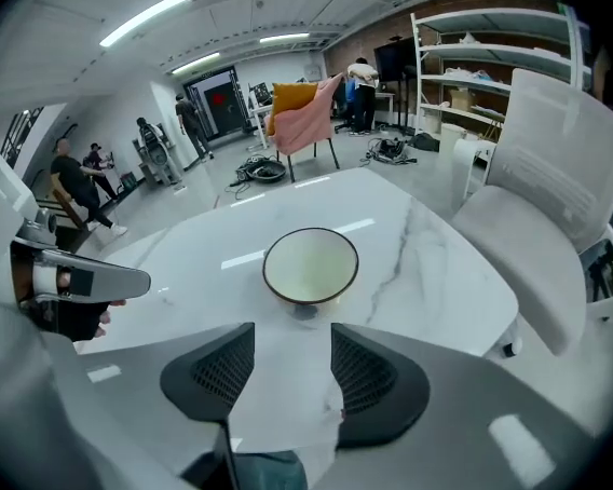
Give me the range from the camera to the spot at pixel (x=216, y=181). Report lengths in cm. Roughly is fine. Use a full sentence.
The spot at pixel (x=216, y=181) appears at a camera distance of 195 centimeters.
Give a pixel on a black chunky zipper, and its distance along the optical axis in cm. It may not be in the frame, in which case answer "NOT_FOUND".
NOT_FOUND
